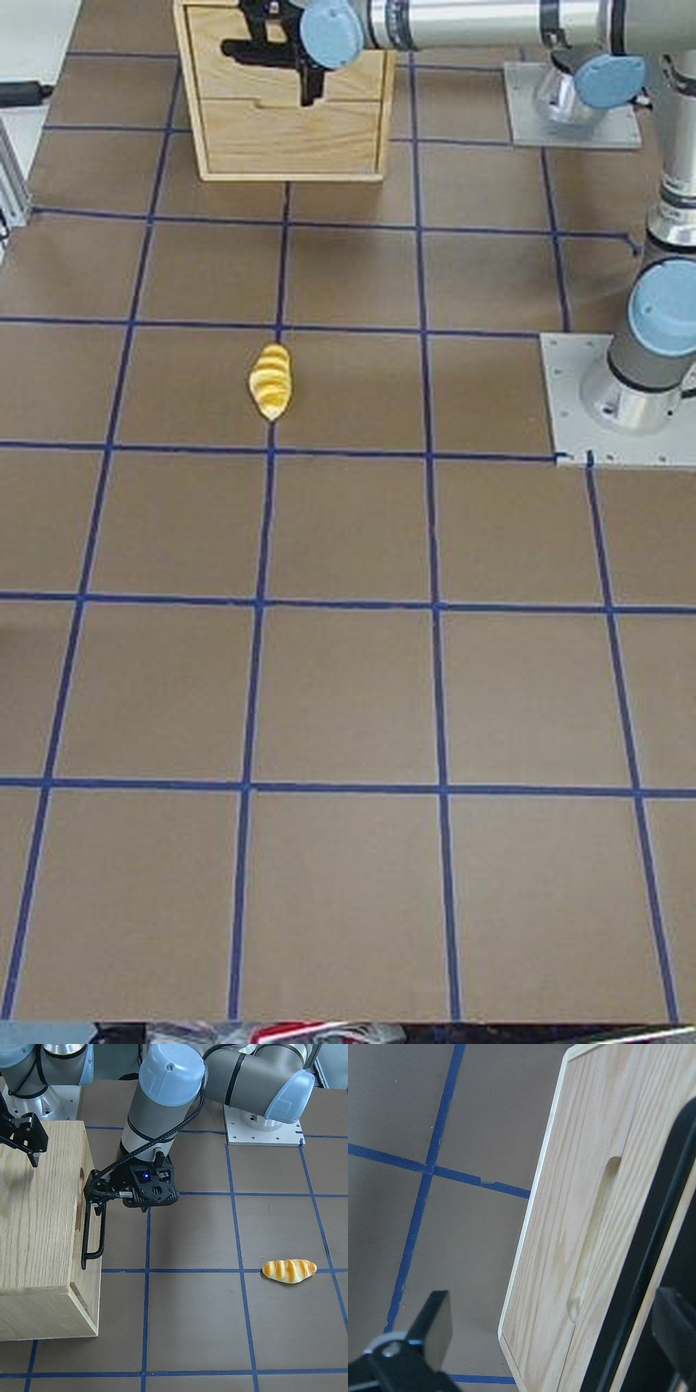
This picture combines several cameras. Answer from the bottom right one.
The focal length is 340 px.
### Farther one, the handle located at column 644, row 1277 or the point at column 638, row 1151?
the point at column 638, row 1151

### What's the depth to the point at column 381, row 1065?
311 millimetres

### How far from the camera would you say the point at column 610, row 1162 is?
238 millimetres

